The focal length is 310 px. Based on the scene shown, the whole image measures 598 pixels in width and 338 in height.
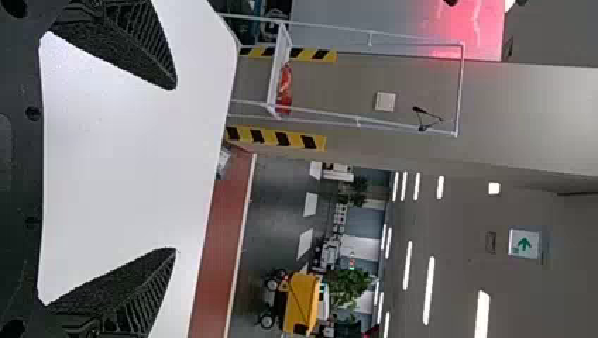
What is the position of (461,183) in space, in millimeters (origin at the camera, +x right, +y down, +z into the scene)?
(2612, 258, 4879)

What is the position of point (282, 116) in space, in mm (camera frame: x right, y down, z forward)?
(-111, -350, 2075)

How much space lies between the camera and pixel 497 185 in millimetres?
3622

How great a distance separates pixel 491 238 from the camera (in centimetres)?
357.4

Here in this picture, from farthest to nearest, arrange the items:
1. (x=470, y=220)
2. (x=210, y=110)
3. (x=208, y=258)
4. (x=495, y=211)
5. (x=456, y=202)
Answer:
(x=456, y=202) > (x=470, y=220) > (x=495, y=211) > (x=208, y=258) > (x=210, y=110)

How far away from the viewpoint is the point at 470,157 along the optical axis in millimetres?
1895

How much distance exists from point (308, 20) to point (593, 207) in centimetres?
243.4

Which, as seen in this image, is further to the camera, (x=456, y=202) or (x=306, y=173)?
(x=306, y=173)

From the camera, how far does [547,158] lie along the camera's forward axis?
5.941 feet

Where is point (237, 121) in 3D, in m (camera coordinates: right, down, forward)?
(-0.442, -0.331, 2.202)

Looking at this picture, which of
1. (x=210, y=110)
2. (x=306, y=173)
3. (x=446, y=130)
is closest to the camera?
(x=210, y=110)

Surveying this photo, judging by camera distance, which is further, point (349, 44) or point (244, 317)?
point (244, 317)

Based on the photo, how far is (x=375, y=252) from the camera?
14301 mm

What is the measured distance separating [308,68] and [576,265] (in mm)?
2420

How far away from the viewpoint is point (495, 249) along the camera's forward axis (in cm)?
343.5

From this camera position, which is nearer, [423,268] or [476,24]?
[476,24]

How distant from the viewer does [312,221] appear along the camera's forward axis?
811.6cm

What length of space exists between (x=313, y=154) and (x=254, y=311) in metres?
2.680

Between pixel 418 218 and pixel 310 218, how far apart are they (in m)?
2.753

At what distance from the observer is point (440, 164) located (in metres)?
2.081

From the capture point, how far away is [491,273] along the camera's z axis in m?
3.460

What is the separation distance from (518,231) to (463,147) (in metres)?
1.321

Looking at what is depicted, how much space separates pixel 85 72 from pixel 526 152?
7.281 feet
